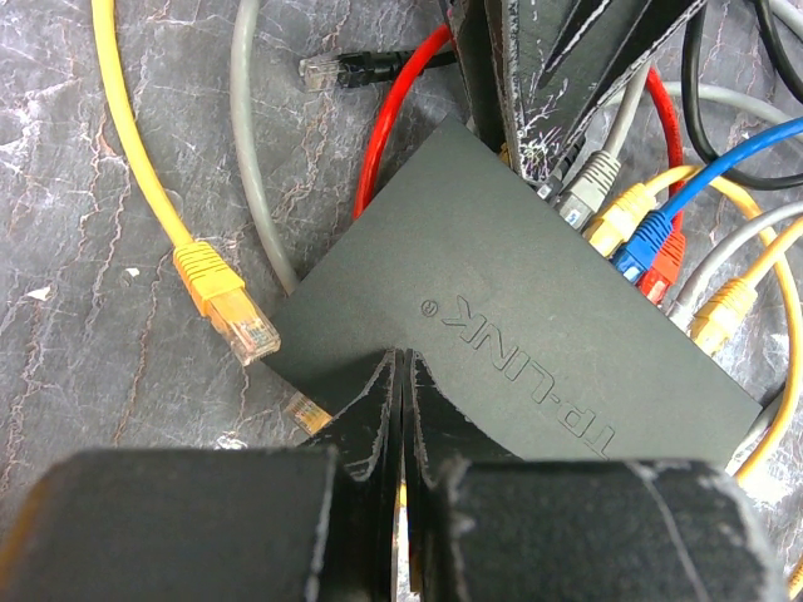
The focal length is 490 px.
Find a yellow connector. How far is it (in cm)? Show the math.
Position in the image: (216, 287)
Edge pixels: (203, 314), (243, 287)
Span in the image = √((243 - 203)² + (314 - 287)²) = 48 px
Actual span ≈ 1.4 cm
Depth = focal length · actual span / span in the image = 490 · 1.4 / 48 = 14.3 cm
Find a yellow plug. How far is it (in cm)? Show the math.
Position in the image: (718, 320)
Edge pixels: (709, 300), (737, 327)
Span in the image = √((737 - 709)² + (327 - 300)²) = 39 px
Actual span ≈ 1.5 cm
Depth = focal length · actual span / span in the image = 490 · 1.5 / 39 = 18.8 cm
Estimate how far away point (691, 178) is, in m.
0.195
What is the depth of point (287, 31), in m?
0.181
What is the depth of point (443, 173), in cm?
15.9
